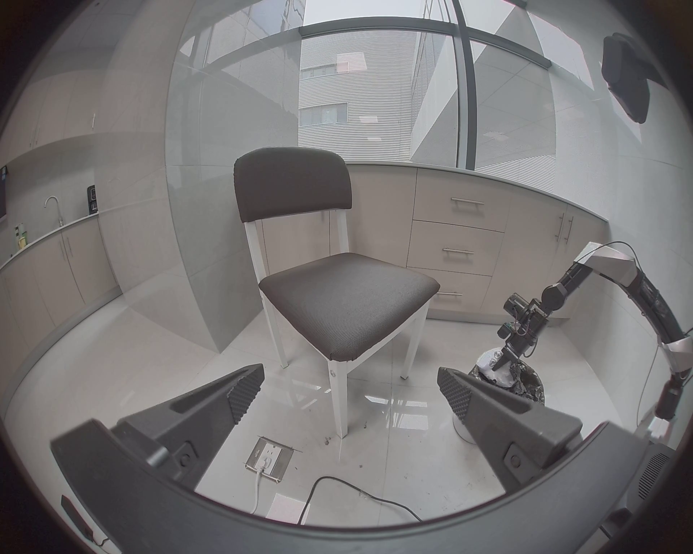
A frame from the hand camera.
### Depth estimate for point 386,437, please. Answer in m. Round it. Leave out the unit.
0.48

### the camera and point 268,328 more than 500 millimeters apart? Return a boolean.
True

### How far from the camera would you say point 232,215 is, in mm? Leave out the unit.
752

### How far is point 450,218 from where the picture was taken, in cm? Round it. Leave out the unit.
73

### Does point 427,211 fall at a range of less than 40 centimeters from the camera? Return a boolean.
False

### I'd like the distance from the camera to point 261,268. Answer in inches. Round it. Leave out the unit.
20

